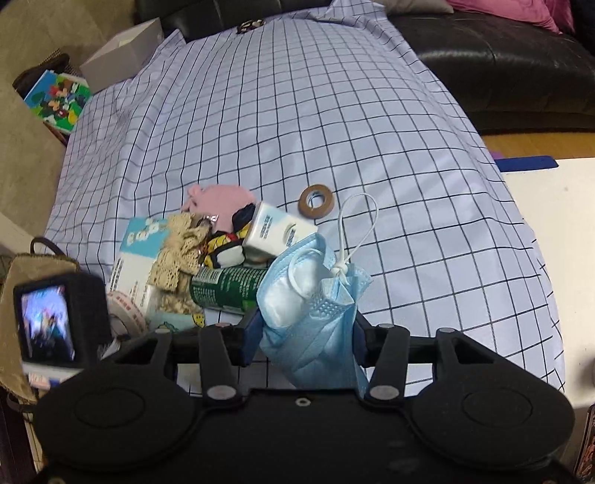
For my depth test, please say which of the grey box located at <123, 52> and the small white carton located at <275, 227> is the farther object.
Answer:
grey box
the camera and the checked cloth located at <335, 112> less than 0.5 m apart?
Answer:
Yes
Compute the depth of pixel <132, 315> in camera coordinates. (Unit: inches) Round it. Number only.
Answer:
11
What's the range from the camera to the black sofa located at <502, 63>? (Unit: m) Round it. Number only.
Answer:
0.50
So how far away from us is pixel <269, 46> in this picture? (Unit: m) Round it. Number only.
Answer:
0.58
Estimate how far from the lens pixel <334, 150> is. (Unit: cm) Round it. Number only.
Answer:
38
